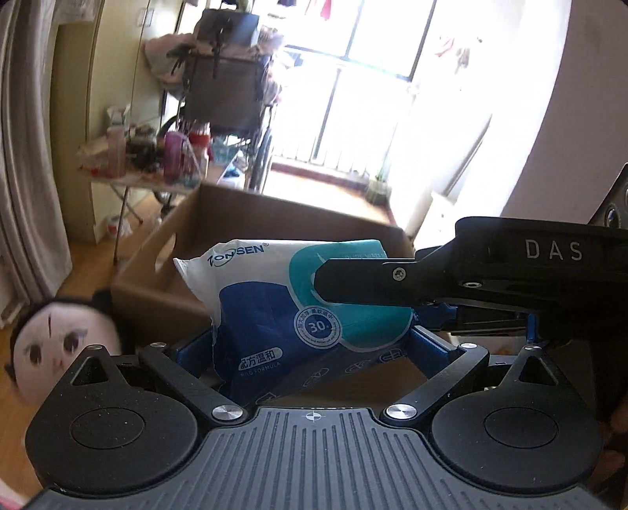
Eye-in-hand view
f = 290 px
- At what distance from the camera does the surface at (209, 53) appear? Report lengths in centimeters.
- 95.1 centimeters
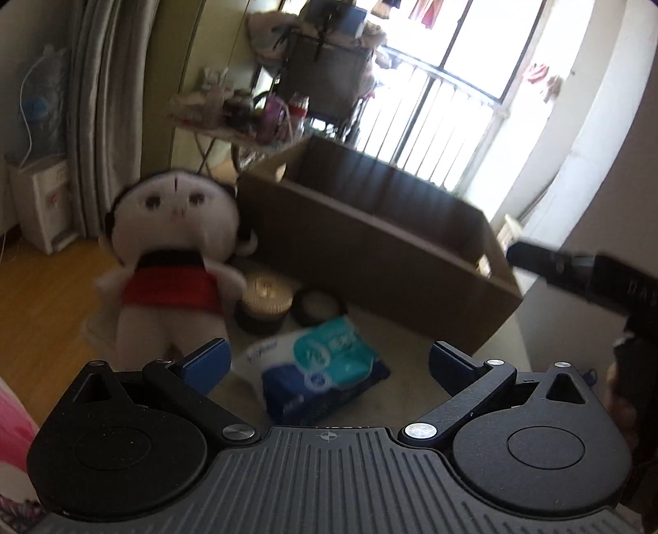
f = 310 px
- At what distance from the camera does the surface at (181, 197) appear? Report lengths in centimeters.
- 25.4 centimeters
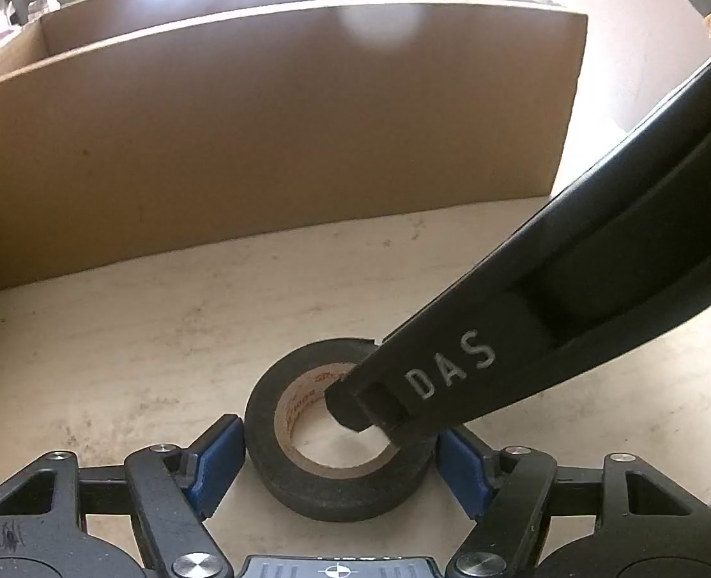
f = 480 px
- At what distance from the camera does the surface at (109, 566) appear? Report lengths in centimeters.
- 5.3 centimeters
